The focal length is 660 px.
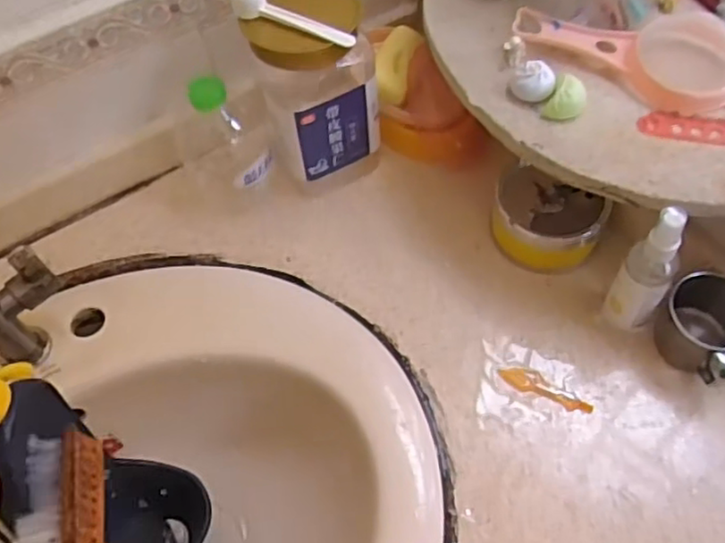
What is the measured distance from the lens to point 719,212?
1.502 feet

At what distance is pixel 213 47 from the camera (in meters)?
0.62

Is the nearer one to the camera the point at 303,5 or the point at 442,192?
the point at 303,5

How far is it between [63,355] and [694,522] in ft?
1.68

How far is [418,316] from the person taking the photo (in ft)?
1.90

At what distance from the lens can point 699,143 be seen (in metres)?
0.48

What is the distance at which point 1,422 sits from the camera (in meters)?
0.38

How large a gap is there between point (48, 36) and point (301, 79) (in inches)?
8.19

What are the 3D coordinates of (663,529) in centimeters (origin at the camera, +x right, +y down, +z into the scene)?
(22.1, 18.9, 47.6)

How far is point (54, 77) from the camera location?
0.56m

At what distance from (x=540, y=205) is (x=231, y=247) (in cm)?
28.8

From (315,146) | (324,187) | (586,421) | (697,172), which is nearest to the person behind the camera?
(697,172)

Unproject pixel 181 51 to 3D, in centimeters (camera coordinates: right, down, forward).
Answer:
(-16.4, -20.0, 60.8)

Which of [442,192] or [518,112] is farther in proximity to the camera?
[442,192]

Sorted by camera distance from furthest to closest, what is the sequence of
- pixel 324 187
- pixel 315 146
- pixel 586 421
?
1. pixel 324 187
2. pixel 315 146
3. pixel 586 421

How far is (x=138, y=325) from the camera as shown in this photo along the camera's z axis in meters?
0.58

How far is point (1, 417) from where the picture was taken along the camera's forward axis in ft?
1.25

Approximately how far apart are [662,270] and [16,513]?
1.498 ft

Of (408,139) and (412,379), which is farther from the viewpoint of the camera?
(408,139)

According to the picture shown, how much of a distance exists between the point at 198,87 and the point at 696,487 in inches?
20.17

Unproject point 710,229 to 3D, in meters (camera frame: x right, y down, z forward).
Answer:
(0.276, -0.033, 0.514)

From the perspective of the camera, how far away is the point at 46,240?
2.120ft

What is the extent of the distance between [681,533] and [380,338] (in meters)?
0.27
